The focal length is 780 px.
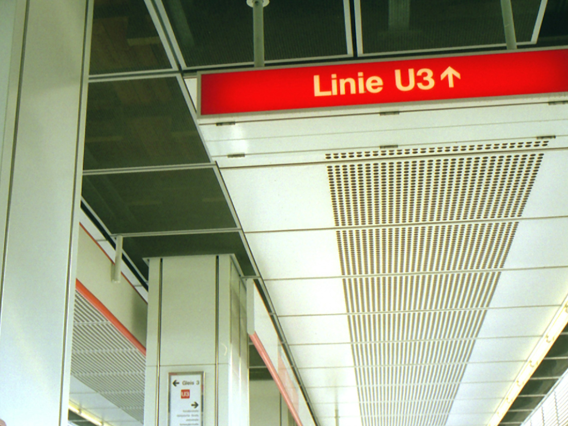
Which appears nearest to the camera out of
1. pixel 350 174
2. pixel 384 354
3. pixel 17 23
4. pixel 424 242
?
pixel 17 23

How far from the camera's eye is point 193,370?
21.2 ft

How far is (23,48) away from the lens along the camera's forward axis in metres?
2.77

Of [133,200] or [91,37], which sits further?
[133,200]

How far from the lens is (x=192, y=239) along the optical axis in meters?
6.63

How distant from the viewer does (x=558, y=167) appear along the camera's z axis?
5.55 m

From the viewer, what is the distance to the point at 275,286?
300 inches

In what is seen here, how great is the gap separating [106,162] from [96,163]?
8cm

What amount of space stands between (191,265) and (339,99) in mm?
3884

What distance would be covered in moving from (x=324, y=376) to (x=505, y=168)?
235 inches

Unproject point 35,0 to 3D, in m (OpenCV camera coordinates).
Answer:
(-0.95, -0.82, 2.91)

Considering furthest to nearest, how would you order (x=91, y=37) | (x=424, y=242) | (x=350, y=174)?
(x=424, y=242)
(x=350, y=174)
(x=91, y=37)

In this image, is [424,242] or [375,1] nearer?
[375,1]

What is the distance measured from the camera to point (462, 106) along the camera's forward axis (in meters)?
3.24

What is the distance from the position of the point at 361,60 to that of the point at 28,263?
186 cm

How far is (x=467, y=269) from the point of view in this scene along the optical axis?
24.0ft

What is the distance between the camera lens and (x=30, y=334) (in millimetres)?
2720

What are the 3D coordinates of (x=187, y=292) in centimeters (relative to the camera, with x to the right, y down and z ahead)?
(-85, 69, 680)

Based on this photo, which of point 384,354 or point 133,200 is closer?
point 133,200

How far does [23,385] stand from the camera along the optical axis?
260cm

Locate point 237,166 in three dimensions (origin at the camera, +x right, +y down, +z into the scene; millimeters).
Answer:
(-323, -320, 5343)

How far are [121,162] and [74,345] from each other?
3662 mm

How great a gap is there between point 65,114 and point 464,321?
6413 mm
